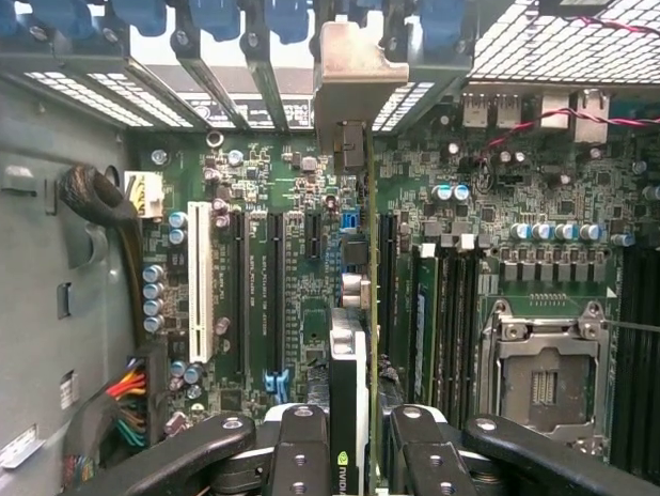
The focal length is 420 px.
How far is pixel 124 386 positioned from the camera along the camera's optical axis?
7.82 inches

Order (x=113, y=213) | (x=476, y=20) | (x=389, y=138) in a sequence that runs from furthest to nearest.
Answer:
(x=389, y=138)
(x=113, y=213)
(x=476, y=20)

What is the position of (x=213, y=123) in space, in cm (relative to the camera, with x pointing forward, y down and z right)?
(21.4, -6.3, -6.0)

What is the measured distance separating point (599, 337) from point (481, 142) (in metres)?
0.133

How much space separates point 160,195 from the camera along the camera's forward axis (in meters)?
0.223

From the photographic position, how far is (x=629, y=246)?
239mm

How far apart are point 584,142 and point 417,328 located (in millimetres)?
127

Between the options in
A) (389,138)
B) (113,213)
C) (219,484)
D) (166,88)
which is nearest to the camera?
(219,484)

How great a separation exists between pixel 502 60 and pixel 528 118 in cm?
6.1

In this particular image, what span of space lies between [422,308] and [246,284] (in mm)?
97

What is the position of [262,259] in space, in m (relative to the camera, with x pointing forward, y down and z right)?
(0.235, 0.006, -0.038)

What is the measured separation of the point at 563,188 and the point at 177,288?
0.224m

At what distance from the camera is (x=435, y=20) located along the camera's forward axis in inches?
4.46

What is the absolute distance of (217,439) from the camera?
91 millimetres

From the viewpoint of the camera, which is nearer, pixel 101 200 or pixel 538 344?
pixel 101 200

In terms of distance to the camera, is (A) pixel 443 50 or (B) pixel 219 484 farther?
(A) pixel 443 50

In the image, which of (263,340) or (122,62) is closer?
(122,62)

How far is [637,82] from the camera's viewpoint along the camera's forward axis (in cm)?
20.1

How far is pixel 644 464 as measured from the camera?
248 mm

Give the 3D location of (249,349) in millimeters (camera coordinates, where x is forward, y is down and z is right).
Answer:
(238, 57, -46)

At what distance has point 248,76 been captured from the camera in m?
0.142

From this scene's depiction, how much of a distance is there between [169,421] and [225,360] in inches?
1.84

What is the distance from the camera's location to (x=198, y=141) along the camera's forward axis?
230mm
